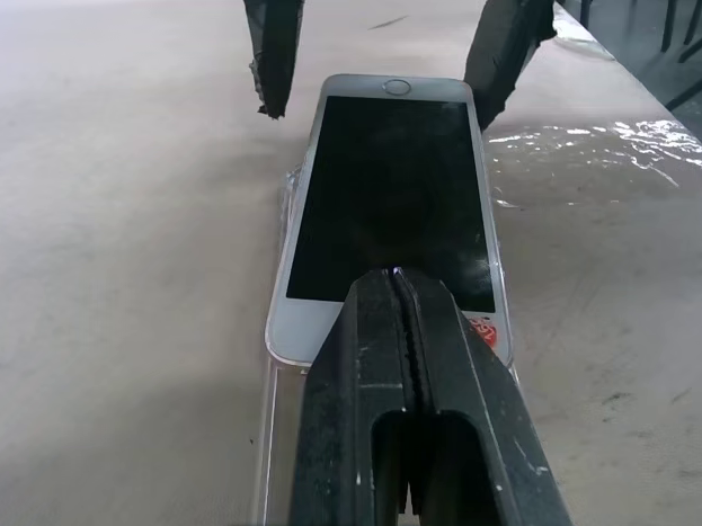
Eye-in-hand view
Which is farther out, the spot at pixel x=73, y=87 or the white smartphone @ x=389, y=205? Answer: The spot at pixel x=73, y=87, by depth.
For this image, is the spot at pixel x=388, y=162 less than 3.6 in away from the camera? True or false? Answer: false
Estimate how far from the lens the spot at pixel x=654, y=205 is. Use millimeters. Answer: Maybe 147 mm.
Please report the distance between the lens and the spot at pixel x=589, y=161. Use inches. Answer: Its depth is about 6.4 in.
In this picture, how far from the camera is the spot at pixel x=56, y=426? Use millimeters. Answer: I'd say 101 mm.
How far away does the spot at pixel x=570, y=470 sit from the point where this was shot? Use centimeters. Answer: The camera is 9.5 cm from the spot at pixel x=570, y=470.
